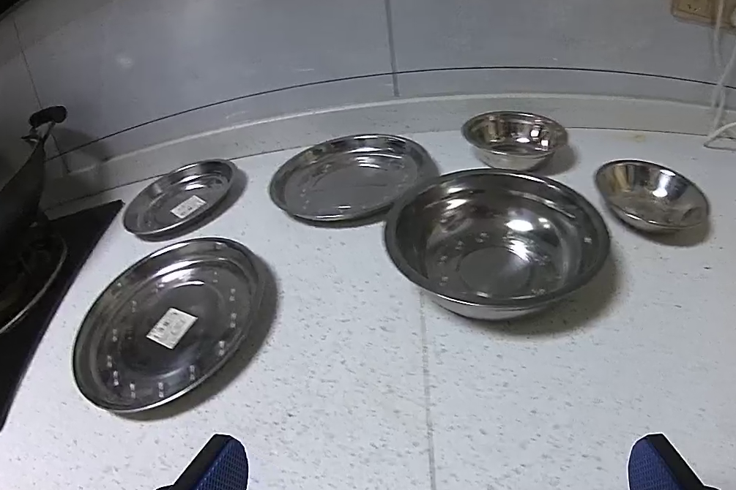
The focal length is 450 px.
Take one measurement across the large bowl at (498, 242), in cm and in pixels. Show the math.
Physical span: about 17.1 cm
Edge pixels: (384, 230), (606, 261)
Span in the image = sqrt((606 - 384)^2 + (261 - 230)^2) = 224 px
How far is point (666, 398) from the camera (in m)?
0.284
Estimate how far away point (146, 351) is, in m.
0.337
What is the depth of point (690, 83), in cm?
53.0
